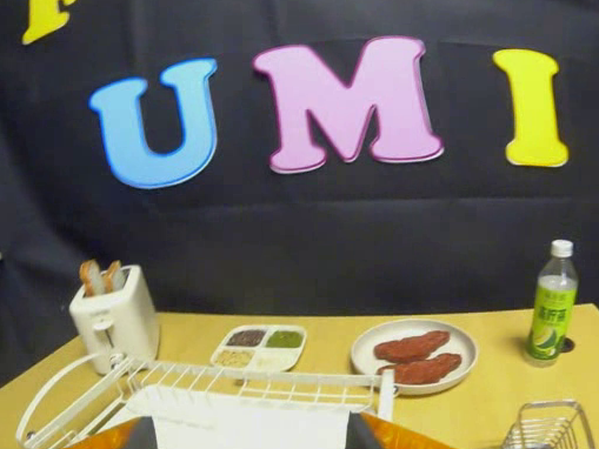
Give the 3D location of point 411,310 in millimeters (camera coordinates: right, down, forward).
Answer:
(254, 214, 817)

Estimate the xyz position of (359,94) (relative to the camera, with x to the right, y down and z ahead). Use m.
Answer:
(0.125, -0.301, 0.732)

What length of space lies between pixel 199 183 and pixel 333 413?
23.20 inches

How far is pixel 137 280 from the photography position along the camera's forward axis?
65.6 centimetres

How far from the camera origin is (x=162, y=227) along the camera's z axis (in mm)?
841

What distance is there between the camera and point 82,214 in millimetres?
858

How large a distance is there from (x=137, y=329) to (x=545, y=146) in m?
0.926

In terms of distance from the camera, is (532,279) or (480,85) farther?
(532,279)

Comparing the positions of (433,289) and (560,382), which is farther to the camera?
(433,289)

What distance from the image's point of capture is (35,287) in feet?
2.891

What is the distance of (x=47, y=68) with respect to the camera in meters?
0.773

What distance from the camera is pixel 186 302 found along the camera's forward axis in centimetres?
88.0

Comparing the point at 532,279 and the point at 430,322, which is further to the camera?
the point at 532,279

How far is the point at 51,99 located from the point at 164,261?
0.577 meters

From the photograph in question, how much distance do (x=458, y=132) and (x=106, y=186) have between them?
0.795 m

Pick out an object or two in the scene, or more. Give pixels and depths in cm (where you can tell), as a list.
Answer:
- small wire basket (550, 437)
- white dish rack (207, 415): 45.7 cm
- white toaster (115, 315): 56.3 cm
- green bottle (553, 301): 45.5 cm

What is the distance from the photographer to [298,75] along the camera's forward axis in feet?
2.411

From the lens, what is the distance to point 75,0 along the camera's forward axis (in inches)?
28.52
